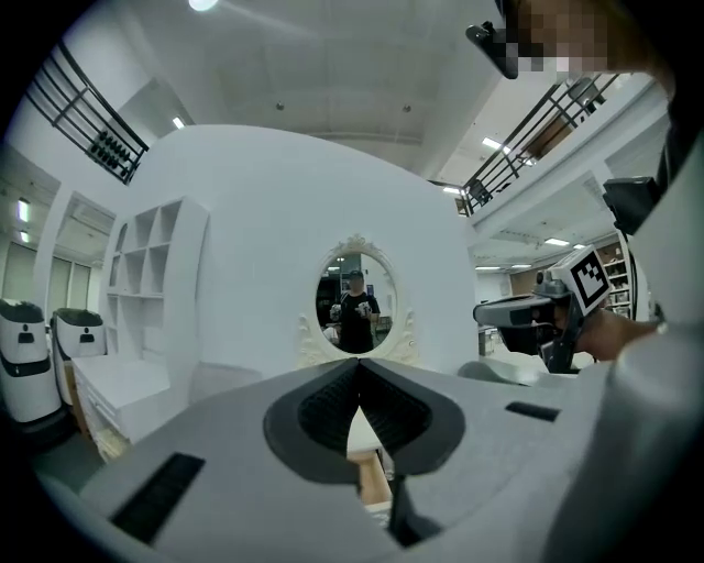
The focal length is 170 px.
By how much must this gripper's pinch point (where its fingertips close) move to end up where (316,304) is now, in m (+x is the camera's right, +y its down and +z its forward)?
(-0.217, 0.086, 0.771)

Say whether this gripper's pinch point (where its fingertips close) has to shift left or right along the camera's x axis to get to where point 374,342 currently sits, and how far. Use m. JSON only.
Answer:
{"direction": "right", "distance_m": 0.103}

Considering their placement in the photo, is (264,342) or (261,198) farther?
(261,198)

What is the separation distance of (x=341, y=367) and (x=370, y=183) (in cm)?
122.0

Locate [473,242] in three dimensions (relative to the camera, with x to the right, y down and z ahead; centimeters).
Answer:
(249.2, -75.7, 300.1)

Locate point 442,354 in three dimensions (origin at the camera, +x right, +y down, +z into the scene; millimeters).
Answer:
(543, 471, 899)

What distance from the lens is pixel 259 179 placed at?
3.303ft

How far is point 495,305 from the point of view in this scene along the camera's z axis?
183 millimetres

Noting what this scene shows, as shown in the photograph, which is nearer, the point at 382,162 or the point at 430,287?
the point at 430,287

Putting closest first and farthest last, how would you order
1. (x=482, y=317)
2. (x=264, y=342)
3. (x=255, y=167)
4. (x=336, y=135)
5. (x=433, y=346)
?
(x=482, y=317) → (x=264, y=342) → (x=433, y=346) → (x=255, y=167) → (x=336, y=135)

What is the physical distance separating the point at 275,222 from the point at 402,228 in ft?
2.624

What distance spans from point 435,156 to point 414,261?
521.6cm

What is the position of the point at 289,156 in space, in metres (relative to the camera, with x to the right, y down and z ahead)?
(-0.505, -0.952, 1.072)

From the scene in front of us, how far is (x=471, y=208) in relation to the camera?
3076mm

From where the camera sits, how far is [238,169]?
3.340ft

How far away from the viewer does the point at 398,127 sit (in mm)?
3713

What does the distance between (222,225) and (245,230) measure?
20.9 cm

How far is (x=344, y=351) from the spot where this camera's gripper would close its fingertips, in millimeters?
821

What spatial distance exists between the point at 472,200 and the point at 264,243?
4327mm

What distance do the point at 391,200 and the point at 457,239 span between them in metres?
0.552

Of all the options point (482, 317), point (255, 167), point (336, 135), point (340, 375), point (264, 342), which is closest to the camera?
point (340, 375)

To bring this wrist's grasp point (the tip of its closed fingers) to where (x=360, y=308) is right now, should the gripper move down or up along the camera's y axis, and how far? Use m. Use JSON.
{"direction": "down", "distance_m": 0.115}

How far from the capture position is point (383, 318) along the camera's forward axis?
0.920m

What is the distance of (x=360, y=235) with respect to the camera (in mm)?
918

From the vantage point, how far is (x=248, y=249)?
2.969ft

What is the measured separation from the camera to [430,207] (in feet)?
3.583

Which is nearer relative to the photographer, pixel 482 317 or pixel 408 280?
pixel 482 317
